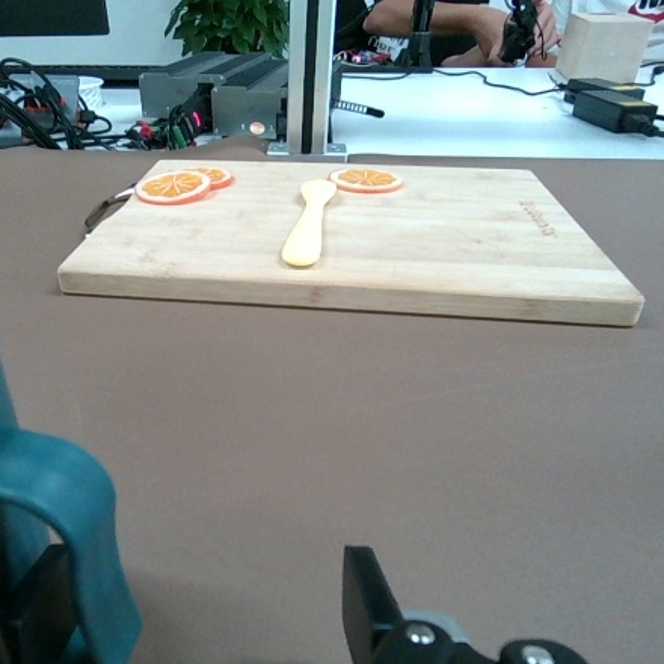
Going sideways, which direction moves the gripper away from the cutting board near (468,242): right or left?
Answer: Left.
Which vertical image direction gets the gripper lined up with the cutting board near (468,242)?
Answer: Up.
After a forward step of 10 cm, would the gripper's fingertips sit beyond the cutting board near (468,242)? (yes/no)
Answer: No.
